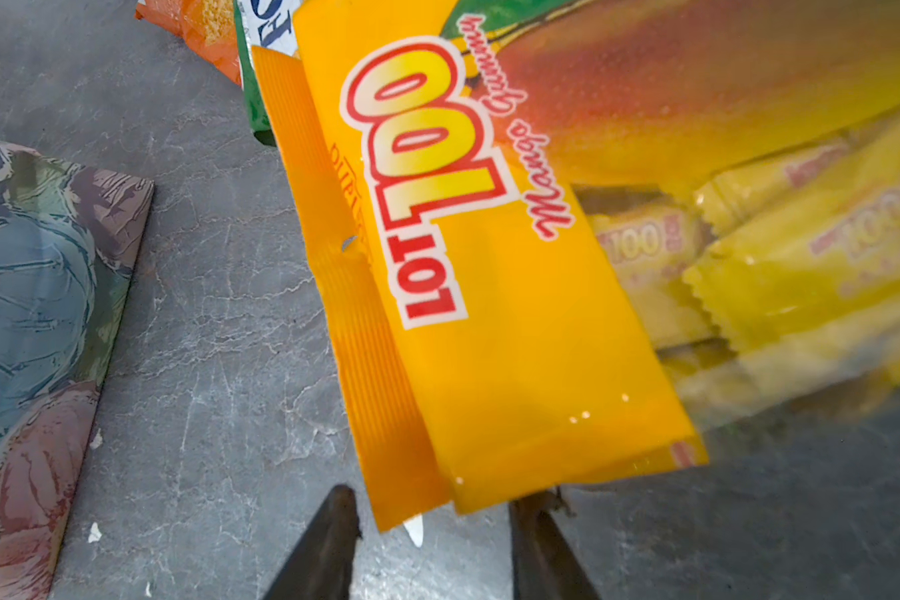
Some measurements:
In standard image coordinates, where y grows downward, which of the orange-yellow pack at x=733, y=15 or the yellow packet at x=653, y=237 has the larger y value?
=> the yellow packet
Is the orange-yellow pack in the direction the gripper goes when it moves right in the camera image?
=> yes
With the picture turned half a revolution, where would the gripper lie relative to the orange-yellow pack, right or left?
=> right
